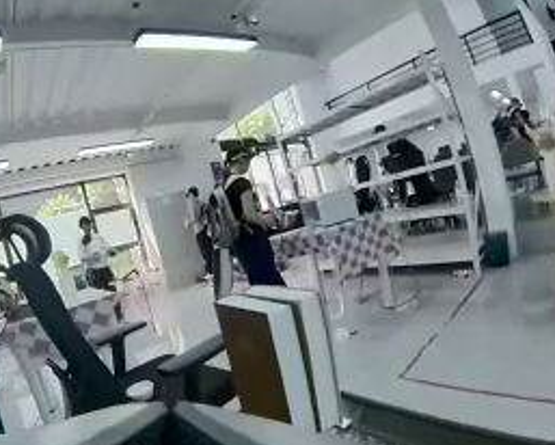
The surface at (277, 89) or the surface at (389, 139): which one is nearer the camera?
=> the surface at (389, 139)
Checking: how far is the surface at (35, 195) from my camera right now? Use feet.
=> about 11.3 ft
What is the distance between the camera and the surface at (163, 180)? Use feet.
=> about 14.4 ft
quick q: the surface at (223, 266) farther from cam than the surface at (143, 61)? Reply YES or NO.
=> NO
